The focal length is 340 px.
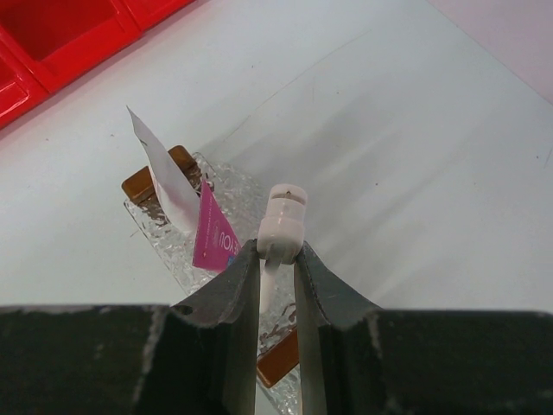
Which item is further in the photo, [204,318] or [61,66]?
[61,66]

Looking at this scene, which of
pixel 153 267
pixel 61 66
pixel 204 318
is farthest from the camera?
pixel 61 66

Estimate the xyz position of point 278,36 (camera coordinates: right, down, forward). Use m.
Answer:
(-0.002, -0.214, 0.416)

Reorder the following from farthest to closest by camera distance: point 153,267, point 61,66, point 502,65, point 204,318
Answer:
point 502,65 > point 61,66 > point 153,267 > point 204,318

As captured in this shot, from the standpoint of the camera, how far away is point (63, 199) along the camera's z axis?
1.141 ft

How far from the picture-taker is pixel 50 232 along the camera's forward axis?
0.337 meters

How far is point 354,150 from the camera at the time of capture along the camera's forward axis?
1.216 feet

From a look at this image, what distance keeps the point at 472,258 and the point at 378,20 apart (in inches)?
12.29

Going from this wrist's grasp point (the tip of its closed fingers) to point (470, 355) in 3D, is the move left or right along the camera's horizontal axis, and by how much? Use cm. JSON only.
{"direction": "right", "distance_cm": 1.9}

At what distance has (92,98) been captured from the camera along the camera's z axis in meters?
0.384

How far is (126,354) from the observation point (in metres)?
0.032

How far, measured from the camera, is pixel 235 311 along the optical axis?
0.075 metres

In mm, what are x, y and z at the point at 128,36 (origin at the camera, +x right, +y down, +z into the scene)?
(-173, -196, 379)

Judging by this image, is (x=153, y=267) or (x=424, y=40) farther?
(x=424, y=40)

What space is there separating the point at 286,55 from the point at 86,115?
0.241 meters

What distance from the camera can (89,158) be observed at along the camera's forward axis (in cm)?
36.2

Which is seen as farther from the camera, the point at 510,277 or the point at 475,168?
the point at 475,168

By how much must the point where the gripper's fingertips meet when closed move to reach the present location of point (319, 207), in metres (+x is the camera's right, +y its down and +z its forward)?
(0.041, -0.020, 0.201)

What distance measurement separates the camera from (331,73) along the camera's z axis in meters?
0.400

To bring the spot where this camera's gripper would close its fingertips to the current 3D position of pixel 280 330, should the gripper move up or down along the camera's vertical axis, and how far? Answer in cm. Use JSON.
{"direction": "down", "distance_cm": 7.1}

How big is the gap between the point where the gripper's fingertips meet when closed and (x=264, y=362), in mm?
122

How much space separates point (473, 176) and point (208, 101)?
30.5 cm

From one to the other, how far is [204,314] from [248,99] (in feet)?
1.145

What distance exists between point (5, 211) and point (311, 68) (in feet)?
1.202

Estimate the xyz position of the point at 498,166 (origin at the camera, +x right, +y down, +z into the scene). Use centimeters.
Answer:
(24.0, -4.8, 36.7)

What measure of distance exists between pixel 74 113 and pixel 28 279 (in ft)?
0.607

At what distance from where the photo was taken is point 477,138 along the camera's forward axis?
1.237ft
